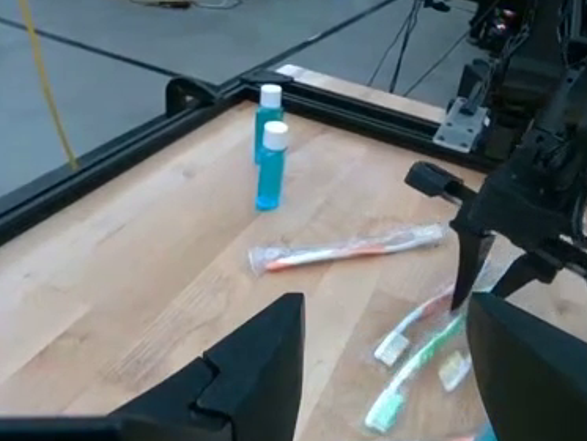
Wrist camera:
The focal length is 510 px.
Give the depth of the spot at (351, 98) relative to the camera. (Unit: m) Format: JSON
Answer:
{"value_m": 0.76}
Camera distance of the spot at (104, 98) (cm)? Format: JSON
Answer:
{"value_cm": 280}
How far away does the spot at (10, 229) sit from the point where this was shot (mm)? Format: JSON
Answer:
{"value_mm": 466}
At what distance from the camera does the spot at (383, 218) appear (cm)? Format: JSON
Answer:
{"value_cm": 55}
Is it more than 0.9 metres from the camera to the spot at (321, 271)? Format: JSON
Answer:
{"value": false}
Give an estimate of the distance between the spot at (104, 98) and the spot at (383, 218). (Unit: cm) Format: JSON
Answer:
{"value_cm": 258}
